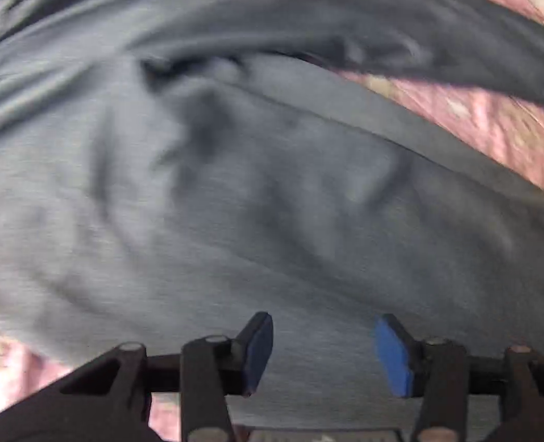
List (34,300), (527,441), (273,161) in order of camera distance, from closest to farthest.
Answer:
(527,441)
(34,300)
(273,161)

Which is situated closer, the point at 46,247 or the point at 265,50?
the point at 46,247

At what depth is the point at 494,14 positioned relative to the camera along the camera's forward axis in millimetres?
386

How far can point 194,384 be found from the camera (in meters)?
0.08

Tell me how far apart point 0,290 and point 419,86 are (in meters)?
0.38

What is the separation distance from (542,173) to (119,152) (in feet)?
1.18

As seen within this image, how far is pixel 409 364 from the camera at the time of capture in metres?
0.09

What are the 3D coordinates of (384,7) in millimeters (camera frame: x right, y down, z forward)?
(115, -234, 362)

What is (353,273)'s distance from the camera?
24.0 cm

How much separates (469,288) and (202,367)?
0.21 m

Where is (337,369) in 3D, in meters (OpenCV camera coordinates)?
(0.037, 0.087, 0.213)

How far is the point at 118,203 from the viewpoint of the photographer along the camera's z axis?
0.25 m

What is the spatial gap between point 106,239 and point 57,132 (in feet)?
0.34

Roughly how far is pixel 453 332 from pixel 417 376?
0.16 metres

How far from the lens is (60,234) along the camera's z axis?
0.23m

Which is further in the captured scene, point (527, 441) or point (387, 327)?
point (387, 327)

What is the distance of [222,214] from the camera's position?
0.25 meters

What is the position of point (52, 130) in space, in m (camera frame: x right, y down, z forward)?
(-0.173, -0.071, 0.262)

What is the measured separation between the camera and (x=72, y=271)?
0.743 feet

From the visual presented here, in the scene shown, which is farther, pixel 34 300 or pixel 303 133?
pixel 303 133

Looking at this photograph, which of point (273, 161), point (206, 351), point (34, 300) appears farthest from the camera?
point (273, 161)

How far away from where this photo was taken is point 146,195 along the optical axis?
250mm

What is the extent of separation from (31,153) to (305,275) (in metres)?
0.23
